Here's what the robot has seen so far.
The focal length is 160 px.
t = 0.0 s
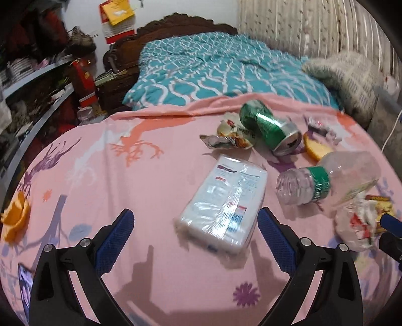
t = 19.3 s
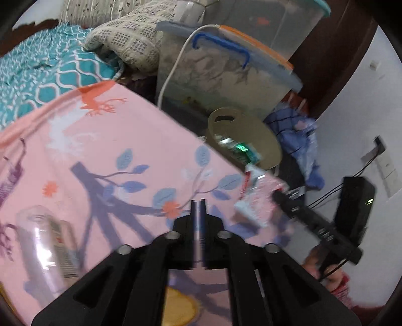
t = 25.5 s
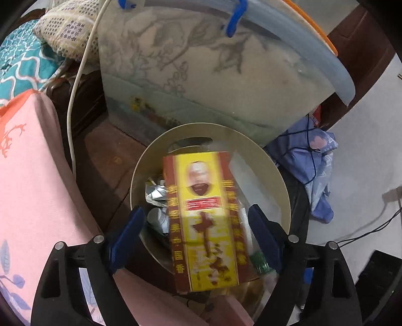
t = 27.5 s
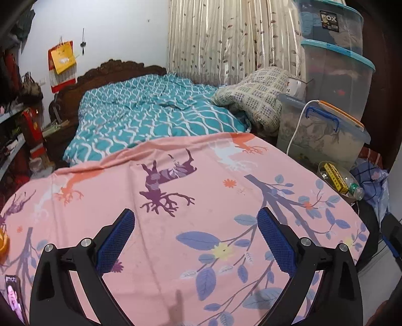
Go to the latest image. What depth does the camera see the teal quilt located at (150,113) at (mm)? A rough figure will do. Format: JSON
{"estimate_mm": 936}
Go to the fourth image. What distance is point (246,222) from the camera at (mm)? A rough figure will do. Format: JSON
{"estimate_mm": 266}
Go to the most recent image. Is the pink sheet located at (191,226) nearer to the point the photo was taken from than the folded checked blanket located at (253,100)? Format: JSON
{"estimate": true}
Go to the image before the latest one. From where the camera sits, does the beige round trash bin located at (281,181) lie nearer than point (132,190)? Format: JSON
{"estimate": false}
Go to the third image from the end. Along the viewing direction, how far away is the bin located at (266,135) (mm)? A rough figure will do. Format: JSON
{"estimate_mm": 430}
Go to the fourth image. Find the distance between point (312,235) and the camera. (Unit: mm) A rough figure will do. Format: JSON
{"estimate_mm": 220}
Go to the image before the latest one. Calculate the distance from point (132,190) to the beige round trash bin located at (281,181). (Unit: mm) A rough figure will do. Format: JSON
{"estimate_mm": 209}
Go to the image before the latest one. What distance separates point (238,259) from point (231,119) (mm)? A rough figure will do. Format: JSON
{"estimate_mm": 187}
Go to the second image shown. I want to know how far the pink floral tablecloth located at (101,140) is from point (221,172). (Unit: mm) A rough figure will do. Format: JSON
{"estimate_mm": 224}
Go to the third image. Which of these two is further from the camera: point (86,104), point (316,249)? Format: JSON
{"estimate": "point (86,104)"}
